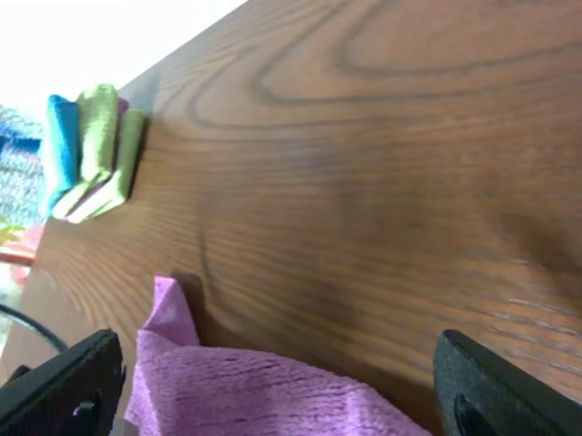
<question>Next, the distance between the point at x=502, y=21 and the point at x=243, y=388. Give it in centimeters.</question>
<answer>The point at x=243, y=388 lies at a distance from the point at x=502, y=21 of about 20.2 cm.</answer>
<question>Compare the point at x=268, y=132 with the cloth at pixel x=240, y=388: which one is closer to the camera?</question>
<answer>In the depth comparison of the point at x=268, y=132 and the cloth at pixel x=240, y=388, the closer one is the cloth at pixel x=240, y=388.</answer>
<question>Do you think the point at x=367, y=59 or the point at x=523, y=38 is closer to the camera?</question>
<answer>Between the point at x=367, y=59 and the point at x=523, y=38, the one closer to the camera is the point at x=523, y=38.</answer>
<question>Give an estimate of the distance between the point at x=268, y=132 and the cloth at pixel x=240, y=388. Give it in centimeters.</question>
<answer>The straight-line distance between the point at x=268, y=132 and the cloth at pixel x=240, y=388 is 16.8 cm.</answer>
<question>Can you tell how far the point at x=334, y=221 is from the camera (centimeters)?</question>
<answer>The distance between the lens and the point at x=334, y=221 is 20.7 cm.</answer>
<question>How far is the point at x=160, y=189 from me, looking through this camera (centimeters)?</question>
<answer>The distance between the camera and the point at x=160, y=189 comes out to 39.4 cm.</answer>
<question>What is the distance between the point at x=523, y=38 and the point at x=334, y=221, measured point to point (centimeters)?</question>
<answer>The Euclidean distance from the point at x=523, y=38 to the point at x=334, y=221 measures 11.2 cm.</answer>
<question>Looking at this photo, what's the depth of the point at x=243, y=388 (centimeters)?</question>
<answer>The camera depth at the point at x=243, y=388 is 18.9 cm.</answer>
